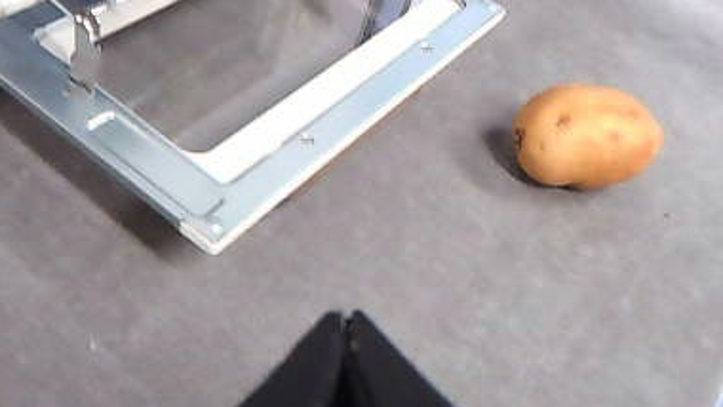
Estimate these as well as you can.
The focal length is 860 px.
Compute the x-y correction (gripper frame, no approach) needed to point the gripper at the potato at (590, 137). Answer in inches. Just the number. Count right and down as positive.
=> (5.6, 3.5)
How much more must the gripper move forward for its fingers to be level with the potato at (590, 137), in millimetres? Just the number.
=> 369
